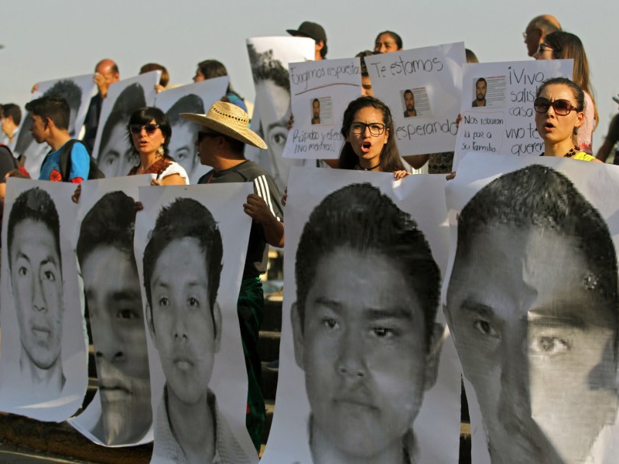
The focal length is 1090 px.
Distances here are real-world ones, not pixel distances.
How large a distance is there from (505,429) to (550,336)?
0.43m

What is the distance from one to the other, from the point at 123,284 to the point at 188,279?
0.82 m

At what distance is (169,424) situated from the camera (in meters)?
5.90

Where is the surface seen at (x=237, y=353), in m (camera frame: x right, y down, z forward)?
(-0.36, 0.62, 5.51)

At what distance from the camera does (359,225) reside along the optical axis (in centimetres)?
496

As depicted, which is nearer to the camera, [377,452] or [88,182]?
[377,452]

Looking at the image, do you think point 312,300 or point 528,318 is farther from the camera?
point 312,300

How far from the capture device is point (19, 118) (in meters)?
13.0

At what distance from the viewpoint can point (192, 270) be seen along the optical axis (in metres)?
5.69

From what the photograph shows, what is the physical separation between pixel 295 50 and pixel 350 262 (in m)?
4.37

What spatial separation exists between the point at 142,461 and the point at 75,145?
225 centimetres

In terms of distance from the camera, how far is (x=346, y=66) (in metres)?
7.78

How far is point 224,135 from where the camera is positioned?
5845 millimetres

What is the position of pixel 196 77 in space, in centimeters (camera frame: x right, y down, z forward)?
(-111, -151, 1066)

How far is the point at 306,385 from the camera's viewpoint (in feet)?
16.9

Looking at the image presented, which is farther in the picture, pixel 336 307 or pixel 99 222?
pixel 99 222

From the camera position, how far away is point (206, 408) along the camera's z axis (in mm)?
5673

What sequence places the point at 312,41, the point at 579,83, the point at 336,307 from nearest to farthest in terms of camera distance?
the point at 336,307
the point at 579,83
the point at 312,41

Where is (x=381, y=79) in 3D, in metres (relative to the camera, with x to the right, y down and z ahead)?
(0.48, -1.03, 7.31)

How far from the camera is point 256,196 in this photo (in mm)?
5450

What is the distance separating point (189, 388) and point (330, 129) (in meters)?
2.76

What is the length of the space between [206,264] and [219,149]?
2.18 feet

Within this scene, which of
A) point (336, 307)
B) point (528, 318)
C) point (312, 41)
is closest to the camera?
point (528, 318)
